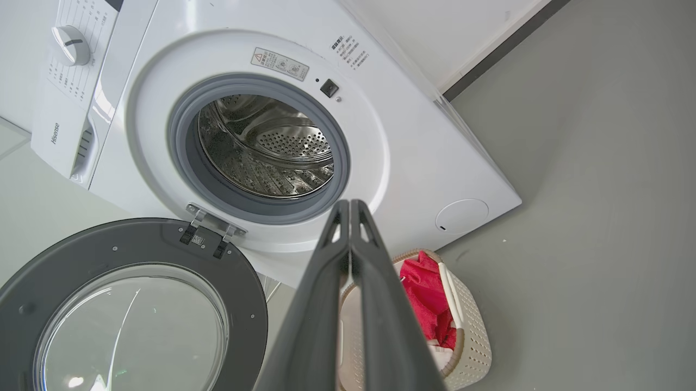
<question>Please determine whether pixel [588, 299] is closer to the camera than pixel [499, 231]. (yes/no)</question>
<answer>yes</answer>
<question>What's the range from the camera to pixel [614, 313]? Answer in metres.</question>
<answer>0.382 metres</answer>
<question>distance from camera to pixel [390, 49]? Answer in metres.</question>
<answer>0.376 metres</answer>
<question>For this image, determine the depth of pixel [190, 347]. Answer in metres.</question>
<answer>0.509 metres</answer>
<question>What's the z-distance of pixel [115, 245] from the camera? Answer in metres.</question>
<answer>0.481 metres</answer>
<question>Estimate the distance between the camera and pixel [77, 124]. Answer in metres.</question>
<answer>0.458 metres</answer>
<question>distance pixel [588, 299] and pixel [190, 347]
Answer in metres.</question>
<answer>0.709 metres</answer>
